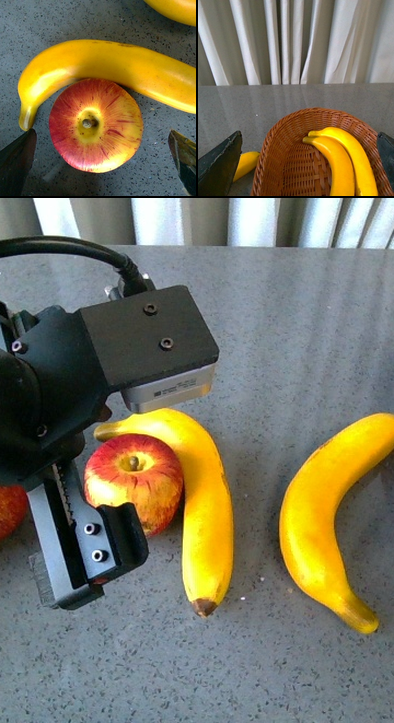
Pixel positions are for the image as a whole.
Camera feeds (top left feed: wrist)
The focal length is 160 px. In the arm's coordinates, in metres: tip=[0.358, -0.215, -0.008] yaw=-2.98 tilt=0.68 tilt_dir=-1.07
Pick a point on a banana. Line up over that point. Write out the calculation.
Banana: at (119, 69)
Going straight down, the gripper lands at: (100, 134)
Error right in the picture ~ 0.011 m
Error up in the picture ~ 0.048 m
Picture right, in the arm's axes = (cos(yaw), sin(yaw)) = (cos(-2.98), sin(-2.98)) = (-0.987, -0.161)
Picture up, in the arm's axes = (-sin(yaw), cos(yaw)) = (0.161, -0.987)
Move = error right * picture right + error up * picture up = 0.011 * (-0.987, -0.161) + 0.048 * (0.161, -0.987) = (-0.003, -0.049) m
New position = tip + move = (0.358, -0.215) + (-0.003, -0.049) = (0.355, -0.264) m
Distance to move = sqrt((-0.003)**2 + (-0.049)**2) = 0.049 m
Lined up to begin with (within 0.02 m)? 0.049 >= 0.02, so no
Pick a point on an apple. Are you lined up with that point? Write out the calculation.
Apple: at (94, 124)
Going straight down, the gripper lands at: (100, 134)
Error right in the picture ~ -0.005 m
Error up in the picture ~ 0.005 m
Picture right, in the arm's axes = (cos(yaw), sin(yaw)) = (cos(-2.98), sin(-2.98)) = (-0.987, -0.161)
Picture up, in the arm's axes = (-sin(yaw), cos(yaw)) = (0.161, -0.987)
Move = error right * picture right + error up * picture up = -0.005 * (-0.987, -0.161) + 0.005 * (0.161, -0.987) = (0.006, -0.004) m
New position = tip + move = (0.358, -0.215) + (0.006, -0.004) = (0.364, -0.219) m
Distance to move = sqrt(0.006**2 + (-0.004)**2) = 0.007 m
Lined up (within 0.02 m)? 0.007 < 0.02, so yes
